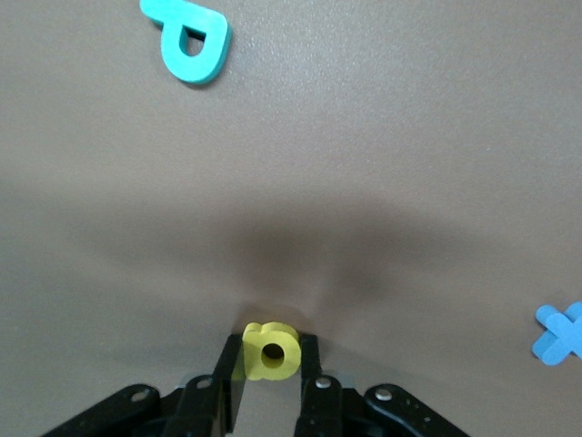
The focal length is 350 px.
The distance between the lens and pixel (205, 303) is 0.152 m.
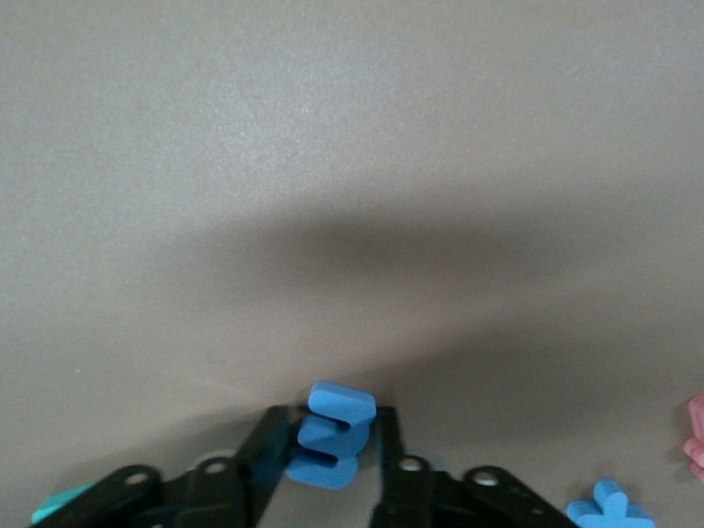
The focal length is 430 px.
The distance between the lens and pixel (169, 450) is 0.155 m.
